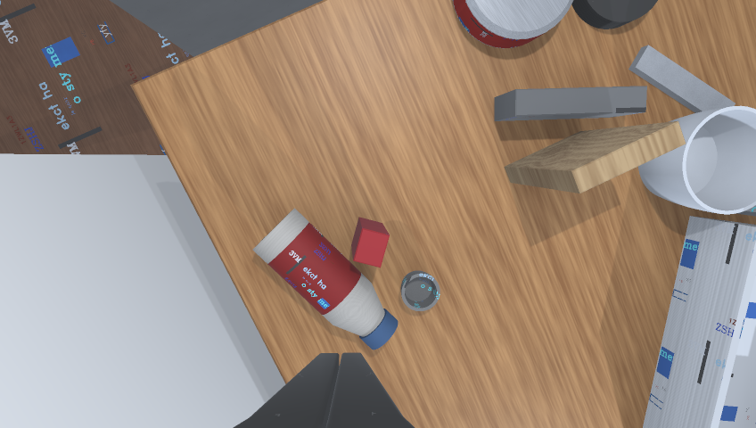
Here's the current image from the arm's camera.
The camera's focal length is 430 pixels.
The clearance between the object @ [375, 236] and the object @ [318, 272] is 0.7cm.
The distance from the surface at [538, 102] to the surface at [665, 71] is 12.9cm.
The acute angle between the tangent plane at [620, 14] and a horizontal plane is 0°.
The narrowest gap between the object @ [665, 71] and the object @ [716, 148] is 0.6cm.
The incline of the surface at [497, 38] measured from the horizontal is 89°.
